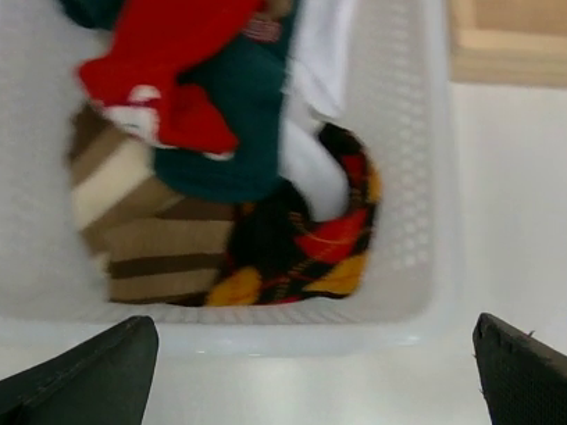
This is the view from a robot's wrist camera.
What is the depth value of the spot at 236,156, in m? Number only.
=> 0.342
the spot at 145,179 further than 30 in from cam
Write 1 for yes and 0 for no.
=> 0
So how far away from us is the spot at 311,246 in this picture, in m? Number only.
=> 0.337
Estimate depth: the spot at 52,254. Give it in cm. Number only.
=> 33.9
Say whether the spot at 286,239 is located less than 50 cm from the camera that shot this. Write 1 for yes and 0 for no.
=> 1
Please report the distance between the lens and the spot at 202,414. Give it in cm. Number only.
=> 35.6
